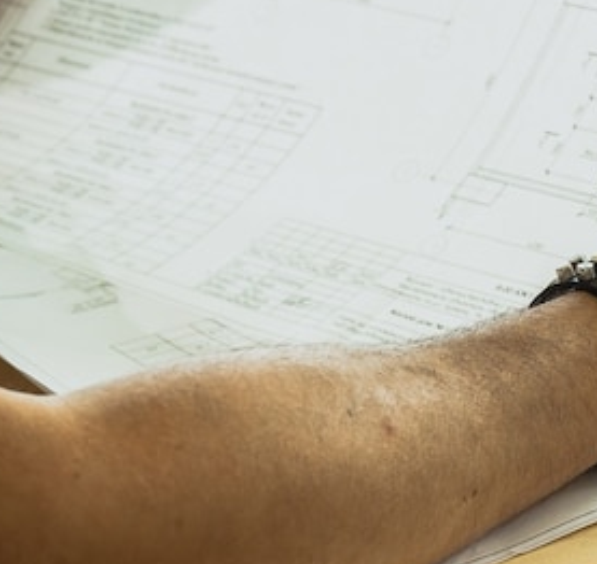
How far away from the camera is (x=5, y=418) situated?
0.60 metres

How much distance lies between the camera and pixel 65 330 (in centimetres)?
82

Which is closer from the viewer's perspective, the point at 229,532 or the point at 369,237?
the point at 229,532

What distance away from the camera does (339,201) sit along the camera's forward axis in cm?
89

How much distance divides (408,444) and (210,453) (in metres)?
0.08

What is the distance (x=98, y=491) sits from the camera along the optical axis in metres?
0.61

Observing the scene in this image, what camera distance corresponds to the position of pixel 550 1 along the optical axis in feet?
2.91

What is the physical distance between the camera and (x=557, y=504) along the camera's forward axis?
0.70m

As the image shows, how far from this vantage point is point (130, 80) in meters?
1.01

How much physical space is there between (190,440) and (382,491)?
7 cm

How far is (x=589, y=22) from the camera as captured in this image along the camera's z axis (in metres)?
0.87

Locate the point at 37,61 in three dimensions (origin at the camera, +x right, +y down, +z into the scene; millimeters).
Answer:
(-142, -121, 1061)

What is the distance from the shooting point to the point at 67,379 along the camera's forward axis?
77 centimetres

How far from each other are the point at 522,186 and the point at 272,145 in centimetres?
14

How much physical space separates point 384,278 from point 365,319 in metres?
0.03

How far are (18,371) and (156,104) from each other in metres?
0.24

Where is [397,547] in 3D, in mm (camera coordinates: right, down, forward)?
(34, 91, 653)

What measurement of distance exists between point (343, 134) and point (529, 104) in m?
0.10

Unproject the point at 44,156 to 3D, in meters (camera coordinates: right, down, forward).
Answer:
(-0.13, -0.06, 0.99)

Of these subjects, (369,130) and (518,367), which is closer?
(518,367)

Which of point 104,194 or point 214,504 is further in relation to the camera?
point 104,194
